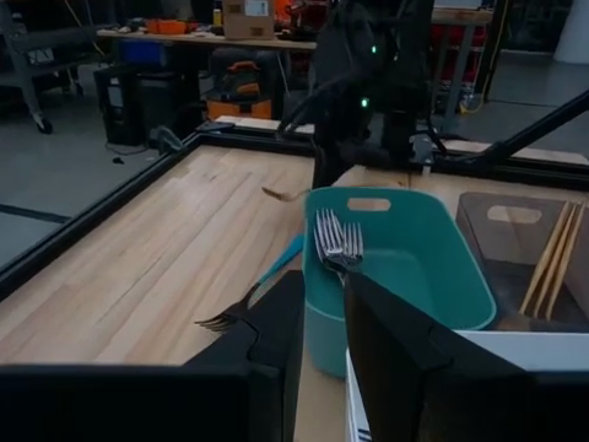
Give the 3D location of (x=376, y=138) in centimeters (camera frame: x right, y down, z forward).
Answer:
(14.4, -14.6, 70.3)

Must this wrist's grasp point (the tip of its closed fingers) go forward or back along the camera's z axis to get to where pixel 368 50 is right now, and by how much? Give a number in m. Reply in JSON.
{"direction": "forward", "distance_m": 0.282}

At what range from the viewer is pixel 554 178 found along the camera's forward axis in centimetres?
64.5

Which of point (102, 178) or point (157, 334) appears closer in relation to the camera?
point (157, 334)

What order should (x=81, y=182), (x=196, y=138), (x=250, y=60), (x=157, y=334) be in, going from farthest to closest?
(x=250, y=60) > (x=81, y=182) > (x=196, y=138) > (x=157, y=334)

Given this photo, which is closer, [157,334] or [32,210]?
[157,334]

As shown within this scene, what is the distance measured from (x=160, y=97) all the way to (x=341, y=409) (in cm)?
296.1

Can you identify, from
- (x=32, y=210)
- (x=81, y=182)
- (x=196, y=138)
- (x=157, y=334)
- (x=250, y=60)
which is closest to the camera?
(x=157, y=334)

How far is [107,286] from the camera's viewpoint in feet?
1.35

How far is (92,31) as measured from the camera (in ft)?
11.59

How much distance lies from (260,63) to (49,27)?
209.6 cm

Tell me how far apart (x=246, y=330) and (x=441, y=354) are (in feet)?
0.11

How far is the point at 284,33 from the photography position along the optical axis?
2.73 meters

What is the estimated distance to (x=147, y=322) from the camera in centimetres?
37.1

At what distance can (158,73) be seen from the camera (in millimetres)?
2926

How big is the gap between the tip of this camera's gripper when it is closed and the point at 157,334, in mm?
294

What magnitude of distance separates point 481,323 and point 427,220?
169mm

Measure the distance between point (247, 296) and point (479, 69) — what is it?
3.79m

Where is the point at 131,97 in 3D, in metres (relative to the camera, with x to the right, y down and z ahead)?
(-1.212, -0.919, 2.952)

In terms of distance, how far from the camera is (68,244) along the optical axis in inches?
18.36

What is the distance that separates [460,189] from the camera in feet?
2.06

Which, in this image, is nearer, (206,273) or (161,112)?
(206,273)

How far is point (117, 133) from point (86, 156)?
33.9 centimetres

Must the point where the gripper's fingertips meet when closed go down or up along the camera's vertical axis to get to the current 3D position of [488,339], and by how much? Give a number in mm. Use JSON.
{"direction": "down", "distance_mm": 59}

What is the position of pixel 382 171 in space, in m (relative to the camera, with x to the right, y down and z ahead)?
(0.149, -0.085, 0.680)

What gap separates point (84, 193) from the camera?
2366 mm

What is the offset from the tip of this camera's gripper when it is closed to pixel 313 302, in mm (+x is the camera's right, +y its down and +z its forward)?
(9, 60, 280)
